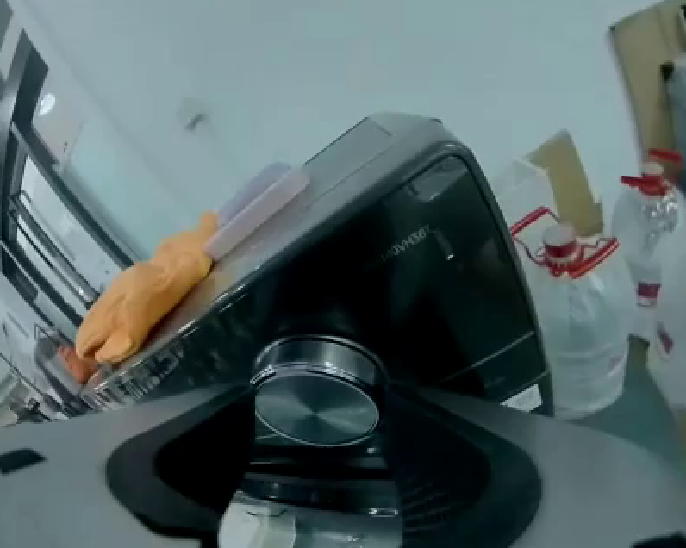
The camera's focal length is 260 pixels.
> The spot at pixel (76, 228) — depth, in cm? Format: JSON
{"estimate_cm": 136.8}
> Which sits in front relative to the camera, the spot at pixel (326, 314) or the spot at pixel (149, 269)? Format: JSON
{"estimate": "spot at pixel (326, 314)"}
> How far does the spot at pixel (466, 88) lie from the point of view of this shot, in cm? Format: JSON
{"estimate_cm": 62.2}
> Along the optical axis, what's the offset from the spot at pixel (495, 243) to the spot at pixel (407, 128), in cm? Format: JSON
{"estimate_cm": 2.9}
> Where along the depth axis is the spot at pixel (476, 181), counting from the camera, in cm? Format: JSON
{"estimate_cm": 8.3}
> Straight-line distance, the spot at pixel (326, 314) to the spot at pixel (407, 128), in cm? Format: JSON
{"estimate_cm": 10.1}
